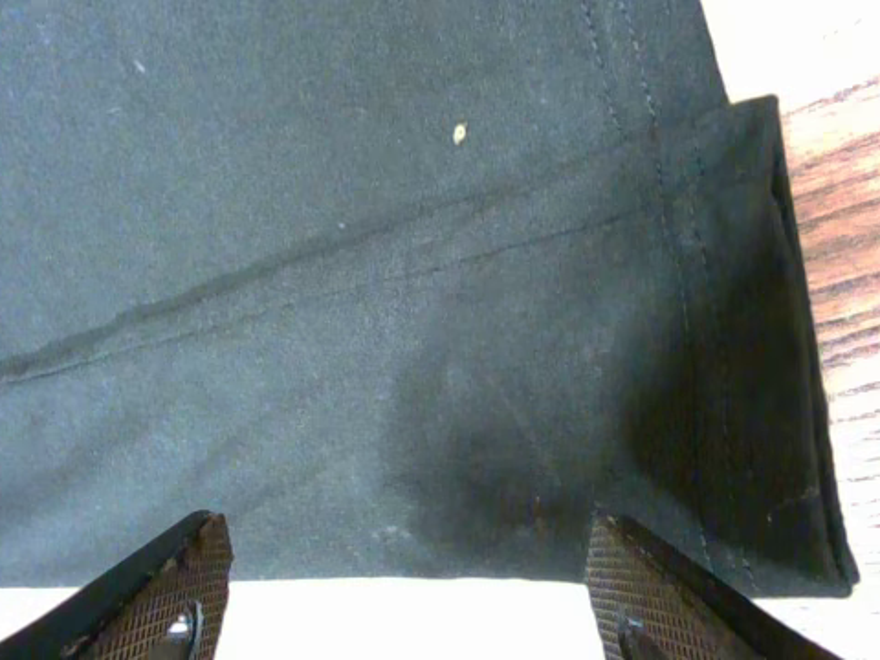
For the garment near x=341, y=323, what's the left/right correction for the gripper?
left: 1.7 centimeters

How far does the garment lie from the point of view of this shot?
15.0 centimeters

